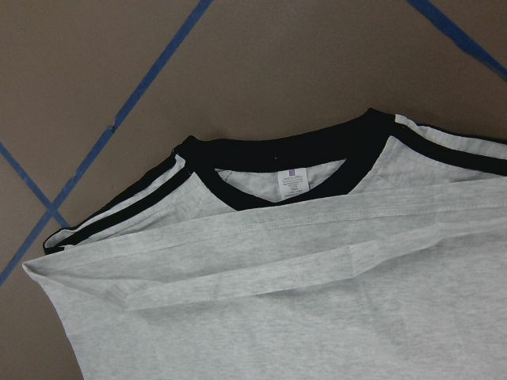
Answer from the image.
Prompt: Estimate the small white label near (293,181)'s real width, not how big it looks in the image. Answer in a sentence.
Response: The small white label near (293,181) measures 2.6 cm across.

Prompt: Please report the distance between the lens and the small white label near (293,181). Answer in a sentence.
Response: The range from the camera to the small white label near (293,181) is 32.1 cm.

